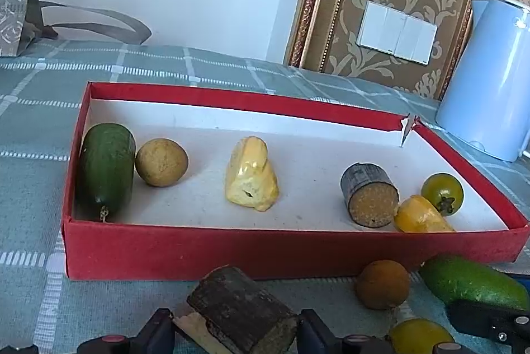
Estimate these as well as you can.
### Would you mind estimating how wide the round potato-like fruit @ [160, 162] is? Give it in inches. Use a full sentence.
In reality, the round potato-like fruit @ [160, 162] is 1.2 in wide.

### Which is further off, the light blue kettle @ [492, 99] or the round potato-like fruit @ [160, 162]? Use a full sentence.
Out of the light blue kettle @ [492, 99] and the round potato-like fruit @ [160, 162], the one further from the camera is the light blue kettle.

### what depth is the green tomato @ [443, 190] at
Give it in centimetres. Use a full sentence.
The distance from the camera to the green tomato @ [443, 190] is 29.2 cm.

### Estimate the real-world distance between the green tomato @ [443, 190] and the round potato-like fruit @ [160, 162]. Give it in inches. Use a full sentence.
The Euclidean distance from the green tomato @ [443, 190] to the round potato-like fruit @ [160, 162] measures 8.2 in.

